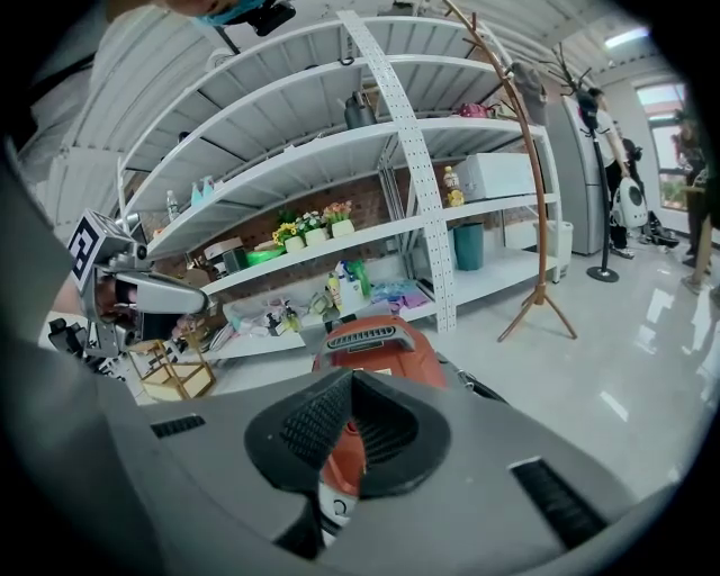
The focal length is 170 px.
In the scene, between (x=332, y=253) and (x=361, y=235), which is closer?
(x=361, y=235)

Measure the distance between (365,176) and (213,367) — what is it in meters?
1.98

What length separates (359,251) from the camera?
1.38 metres

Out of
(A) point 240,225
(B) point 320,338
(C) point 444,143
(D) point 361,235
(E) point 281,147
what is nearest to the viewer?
(B) point 320,338

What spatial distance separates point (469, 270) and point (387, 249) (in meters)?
0.65

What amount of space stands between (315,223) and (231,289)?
125.6cm

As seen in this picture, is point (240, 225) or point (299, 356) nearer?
point (299, 356)

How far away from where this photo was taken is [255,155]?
101.7cm

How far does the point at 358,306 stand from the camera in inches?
39.85

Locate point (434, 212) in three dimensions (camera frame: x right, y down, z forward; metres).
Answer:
(0.337, -0.330, 0.661)

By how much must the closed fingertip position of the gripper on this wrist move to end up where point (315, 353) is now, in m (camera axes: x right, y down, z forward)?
(-0.119, 0.147, 0.386)

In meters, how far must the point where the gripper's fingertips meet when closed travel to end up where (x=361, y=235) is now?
0.65

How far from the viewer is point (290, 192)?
1133 millimetres

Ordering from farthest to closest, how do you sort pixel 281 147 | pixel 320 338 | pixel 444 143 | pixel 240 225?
pixel 240 225, pixel 281 147, pixel 444 143, pixel 320 338

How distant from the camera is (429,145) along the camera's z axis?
0.83 meters

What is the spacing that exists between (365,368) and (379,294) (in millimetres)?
687

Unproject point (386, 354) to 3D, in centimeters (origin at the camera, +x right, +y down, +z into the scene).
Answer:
(4.6, 10.3, 25.2)

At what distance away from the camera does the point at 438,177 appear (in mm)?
1157

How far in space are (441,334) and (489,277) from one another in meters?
0.47

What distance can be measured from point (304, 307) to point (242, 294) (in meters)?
0.84

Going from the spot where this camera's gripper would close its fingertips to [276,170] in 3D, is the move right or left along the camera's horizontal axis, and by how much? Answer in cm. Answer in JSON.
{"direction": "left", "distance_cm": 37.2}

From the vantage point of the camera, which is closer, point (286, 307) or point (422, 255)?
point (286, 307)

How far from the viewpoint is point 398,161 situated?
3.308ft

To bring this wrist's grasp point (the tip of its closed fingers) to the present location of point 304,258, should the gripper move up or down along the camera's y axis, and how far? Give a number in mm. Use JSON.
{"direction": "up", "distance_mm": 186}

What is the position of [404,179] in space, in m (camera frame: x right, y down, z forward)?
(0.368, -0.843, 1.156)

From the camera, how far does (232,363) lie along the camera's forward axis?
44.10 inches

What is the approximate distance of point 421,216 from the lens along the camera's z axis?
667 millimetres
